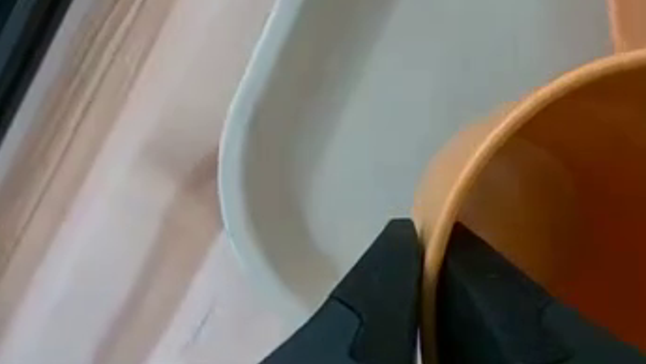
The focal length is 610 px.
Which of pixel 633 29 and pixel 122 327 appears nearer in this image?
pixel 633 29

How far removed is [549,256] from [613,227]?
1.7cm

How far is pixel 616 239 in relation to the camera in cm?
14.6

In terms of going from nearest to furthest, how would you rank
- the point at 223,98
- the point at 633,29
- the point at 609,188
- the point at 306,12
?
the point at 609,188
the point at 633,29
the point at 306,12
the point at 223,98

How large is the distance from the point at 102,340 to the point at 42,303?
0.096 feet

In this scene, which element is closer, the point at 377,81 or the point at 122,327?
the point at 377,81

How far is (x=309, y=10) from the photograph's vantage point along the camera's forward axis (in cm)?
20.9

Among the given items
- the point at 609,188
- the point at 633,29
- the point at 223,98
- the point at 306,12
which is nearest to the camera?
the point at 609,188

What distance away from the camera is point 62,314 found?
259 millimetres

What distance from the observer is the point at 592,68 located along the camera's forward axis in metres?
0.082

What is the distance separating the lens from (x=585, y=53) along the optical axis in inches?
8.10

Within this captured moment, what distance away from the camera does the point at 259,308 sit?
242 mm

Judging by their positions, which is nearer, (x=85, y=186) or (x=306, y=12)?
(x=306, y=12)

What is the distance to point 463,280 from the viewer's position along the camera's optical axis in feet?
0.263

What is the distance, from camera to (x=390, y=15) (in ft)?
0.713

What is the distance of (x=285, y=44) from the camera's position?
0.210 m

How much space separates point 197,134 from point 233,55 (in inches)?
1.31

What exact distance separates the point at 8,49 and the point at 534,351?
23.6cm

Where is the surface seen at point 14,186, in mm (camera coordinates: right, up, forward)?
(-124, -1, 256)

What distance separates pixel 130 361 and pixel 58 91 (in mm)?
112

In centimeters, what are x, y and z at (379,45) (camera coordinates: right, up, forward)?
(2.1, 5.0, 22.0)

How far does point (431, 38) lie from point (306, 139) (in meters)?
0.059

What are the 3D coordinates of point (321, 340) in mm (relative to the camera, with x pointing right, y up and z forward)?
(0, -17, 65)
